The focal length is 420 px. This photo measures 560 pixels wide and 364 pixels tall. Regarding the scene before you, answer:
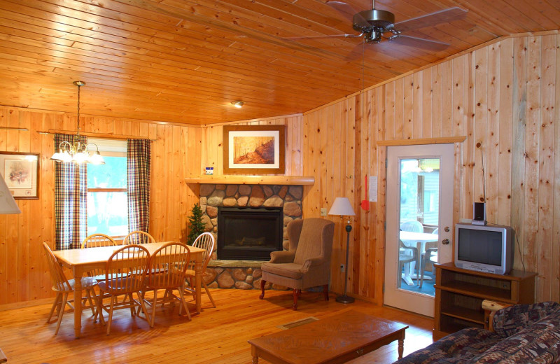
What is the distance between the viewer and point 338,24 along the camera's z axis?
3.38 metres

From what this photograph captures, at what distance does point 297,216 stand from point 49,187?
343 centimetres

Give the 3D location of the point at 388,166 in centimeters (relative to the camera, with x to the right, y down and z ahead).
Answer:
(136, -20, 522)

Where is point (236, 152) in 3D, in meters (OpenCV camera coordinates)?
(-0.67, -0.47, 6.52)

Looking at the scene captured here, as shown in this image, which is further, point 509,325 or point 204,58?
point 204,58

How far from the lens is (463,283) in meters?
4.22

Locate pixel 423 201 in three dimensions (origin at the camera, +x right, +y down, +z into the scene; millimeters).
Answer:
(1675, 224, 4852)

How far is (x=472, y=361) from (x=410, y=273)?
3.18 meters

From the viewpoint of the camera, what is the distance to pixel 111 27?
10.2ft

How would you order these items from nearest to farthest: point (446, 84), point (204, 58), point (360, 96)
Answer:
point (204, 58), point (446, 84), point (360, 96)

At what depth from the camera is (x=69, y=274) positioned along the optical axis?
5562 mm

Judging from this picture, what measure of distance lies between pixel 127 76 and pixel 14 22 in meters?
1.31

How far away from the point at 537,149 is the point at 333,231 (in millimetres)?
2517

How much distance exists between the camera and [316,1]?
2.96 m

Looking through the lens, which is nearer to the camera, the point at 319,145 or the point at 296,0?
the point at 296,0

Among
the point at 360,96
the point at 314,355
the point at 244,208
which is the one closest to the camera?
the point at 314,355

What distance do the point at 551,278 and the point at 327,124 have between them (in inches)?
130

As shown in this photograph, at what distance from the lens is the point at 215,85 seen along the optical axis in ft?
15.4

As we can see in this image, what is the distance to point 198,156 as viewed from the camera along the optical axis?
6.75m

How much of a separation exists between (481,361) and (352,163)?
3.94 m

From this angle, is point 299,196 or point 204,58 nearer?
point 204,58

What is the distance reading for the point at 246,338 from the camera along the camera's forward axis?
416 centimetres

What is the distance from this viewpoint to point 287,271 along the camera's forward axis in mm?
5215
